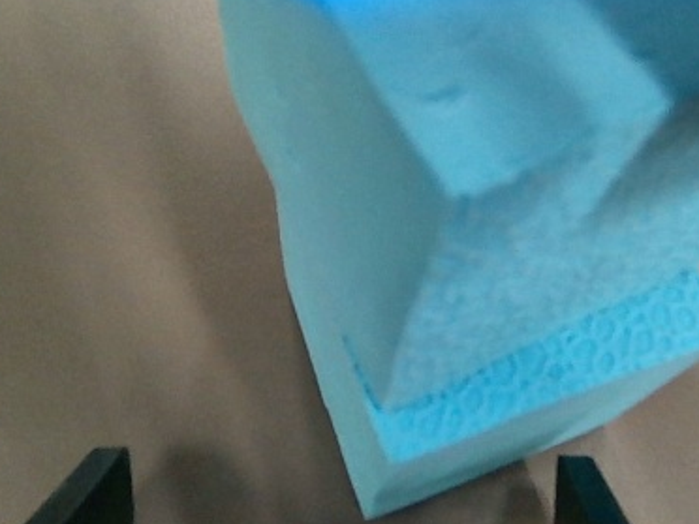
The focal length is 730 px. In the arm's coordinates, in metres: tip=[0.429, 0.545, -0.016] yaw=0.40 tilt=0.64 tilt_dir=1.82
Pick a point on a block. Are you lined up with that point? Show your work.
Block: pixel (553, 2)
Spot straight below the gripper: (349, 472)
Offset right in the picture ≈ 0.010 m
Offset up in the picture ≈ 0.016 m
Picture right, in the arm's axes = (cos(yaw), sin(yaw)) = (cos(0.40), sin(0.40)) = (0.921, 0.389)
Picture up, in the arm's axes = (-sin(yaw), cos(yaw)) = (-0.389, 0.921)
Move = offset right × picture right + offset up × picture up = 0.010 × (0.921, 0.389) + 0.016 × (-0.389, 0.921) = (0.003, 0.019) m
New position = tip + move = (0.429, 0.545) + (0.003, 0.019) = (0.432, 0.564) m
Length of the move = √(0.003² + 0.019²) = 0.019 m
Lined up (within 0.02 m)? 0.019 < 0.02, so yes
